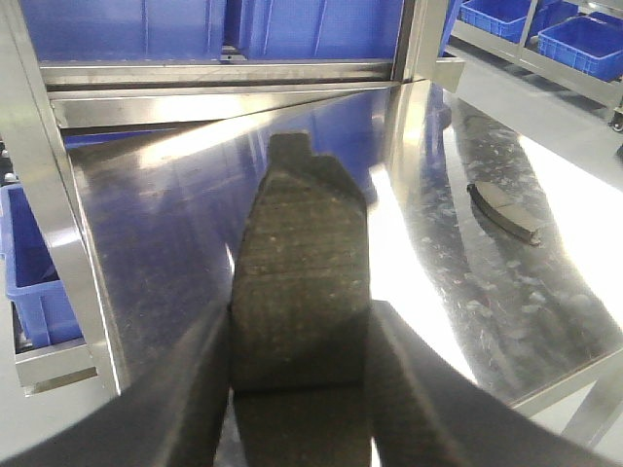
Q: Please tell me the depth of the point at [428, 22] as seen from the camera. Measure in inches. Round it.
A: ~32 in
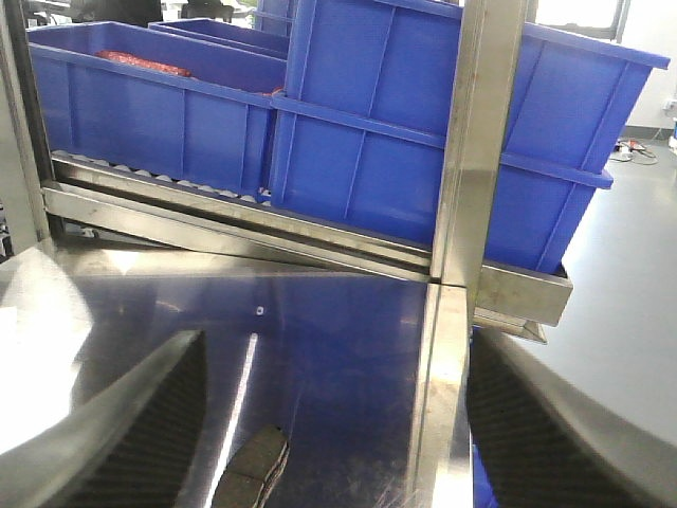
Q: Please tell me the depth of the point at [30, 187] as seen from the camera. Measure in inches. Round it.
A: ~30 in
